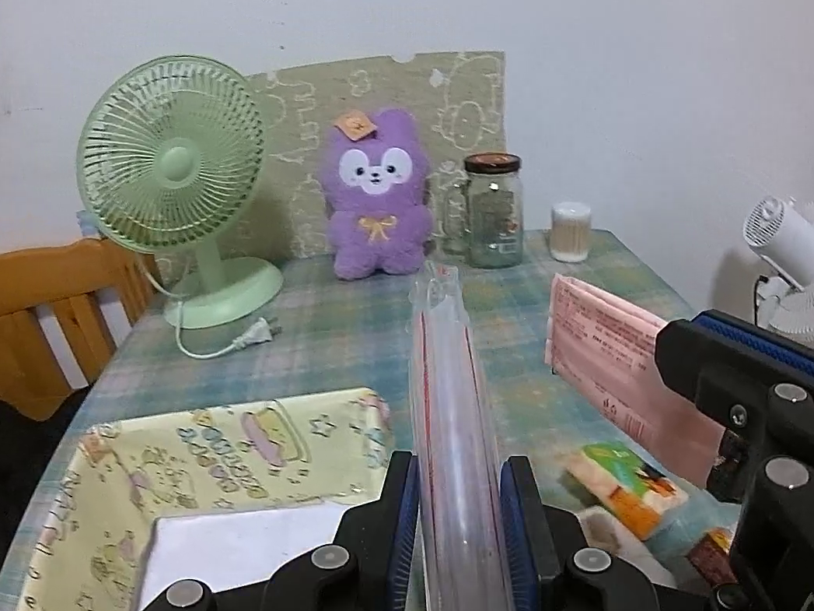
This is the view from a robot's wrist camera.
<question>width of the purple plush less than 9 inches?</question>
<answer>yes</answer>
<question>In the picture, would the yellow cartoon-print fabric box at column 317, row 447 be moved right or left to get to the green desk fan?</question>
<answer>left</answer>
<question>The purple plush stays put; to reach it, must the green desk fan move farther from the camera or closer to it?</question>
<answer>farther</answer>
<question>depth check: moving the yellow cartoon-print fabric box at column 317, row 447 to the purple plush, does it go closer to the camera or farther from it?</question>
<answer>farther</answer>
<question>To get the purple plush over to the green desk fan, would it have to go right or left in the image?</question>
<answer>left</answer>
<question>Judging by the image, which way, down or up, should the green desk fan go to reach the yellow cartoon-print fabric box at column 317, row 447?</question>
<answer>down</answer>
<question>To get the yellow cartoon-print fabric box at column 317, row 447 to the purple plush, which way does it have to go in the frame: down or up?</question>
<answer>up</answer>
